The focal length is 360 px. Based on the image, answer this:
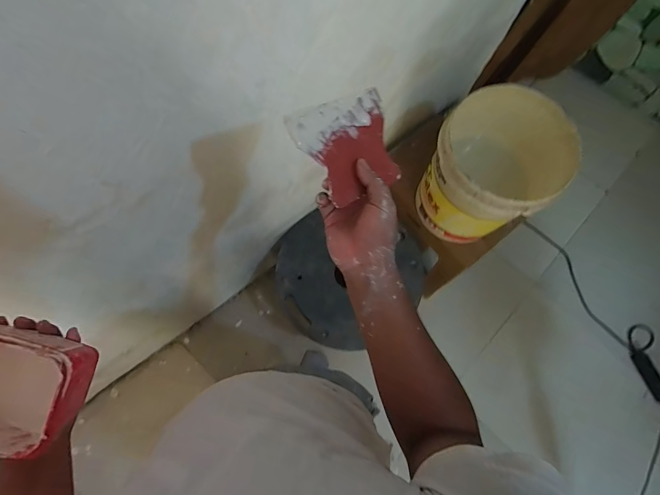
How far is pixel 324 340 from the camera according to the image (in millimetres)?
1172

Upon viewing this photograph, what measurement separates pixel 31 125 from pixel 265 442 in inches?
16.95

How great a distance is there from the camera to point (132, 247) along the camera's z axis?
0.737m

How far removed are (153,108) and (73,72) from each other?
11.0 centimetres

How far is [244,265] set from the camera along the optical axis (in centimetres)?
128.0

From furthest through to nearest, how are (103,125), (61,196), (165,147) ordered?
(165,147), (61,196), (103,125)

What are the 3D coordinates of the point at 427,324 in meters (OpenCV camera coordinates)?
(0.489, 0.384, 1.808)

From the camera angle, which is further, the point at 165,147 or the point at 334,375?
the point at 334,375

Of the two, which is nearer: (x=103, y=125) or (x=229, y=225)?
(x=103, y=125)

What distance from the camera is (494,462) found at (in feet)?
0.875

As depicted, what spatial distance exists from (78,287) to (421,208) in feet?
2.974

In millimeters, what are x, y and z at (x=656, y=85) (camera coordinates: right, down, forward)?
(1454, -720, 1606)

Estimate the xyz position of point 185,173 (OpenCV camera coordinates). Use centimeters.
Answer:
(-26.4, -13.5, 66.1)

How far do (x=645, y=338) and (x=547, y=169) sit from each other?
1194 millimetres

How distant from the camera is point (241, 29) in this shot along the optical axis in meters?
0.485

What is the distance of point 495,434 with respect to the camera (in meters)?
1.379

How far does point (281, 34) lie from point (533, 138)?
712mm

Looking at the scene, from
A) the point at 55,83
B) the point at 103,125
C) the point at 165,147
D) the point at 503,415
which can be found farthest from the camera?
the point at 503,415

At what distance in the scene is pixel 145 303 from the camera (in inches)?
38.14

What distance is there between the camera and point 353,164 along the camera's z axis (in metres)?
0.400

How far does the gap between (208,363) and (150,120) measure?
3.908ft

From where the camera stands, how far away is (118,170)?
54.7 centimetres

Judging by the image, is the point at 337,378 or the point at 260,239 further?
the point at 337,378
